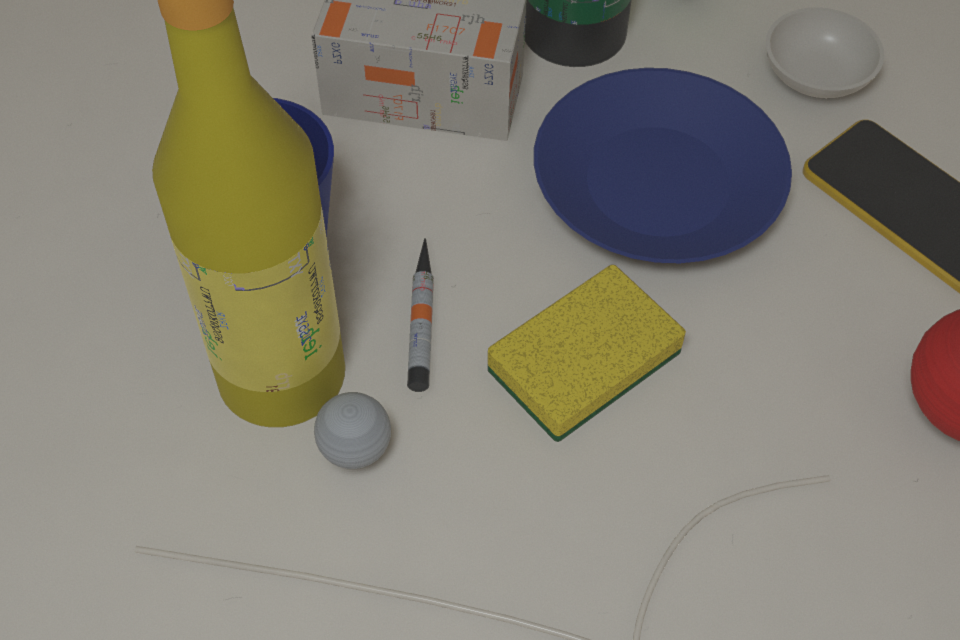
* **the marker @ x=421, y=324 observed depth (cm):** 76.3
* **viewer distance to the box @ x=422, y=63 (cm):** 81.6
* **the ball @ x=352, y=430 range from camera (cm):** 69.1
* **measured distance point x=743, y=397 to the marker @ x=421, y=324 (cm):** 19.5
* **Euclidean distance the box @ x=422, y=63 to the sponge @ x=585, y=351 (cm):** 22.0
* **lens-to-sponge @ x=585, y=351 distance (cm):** 74.0
